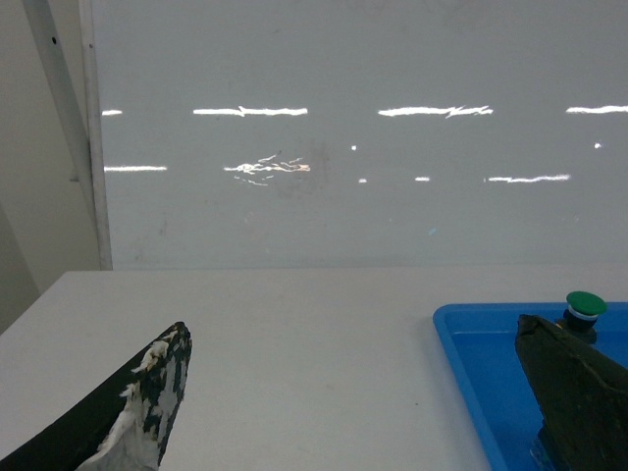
Would the fingertips overshoot the level of the blue box at column 471, row 354 were the gripper moved 200 millimeters forward along its axis? Write 1 for yes and 0 for no.
0
in this photo, which way does the blue box at column 471, row 354 have to slide to end up at the green button at column 586, row 303: right or left?
right
Is a 300 millimeters forward movement of the gripper going to overshoot the green button at column 586, row 303 with the fingertips? Write 1 for yes and 0 for no.
1
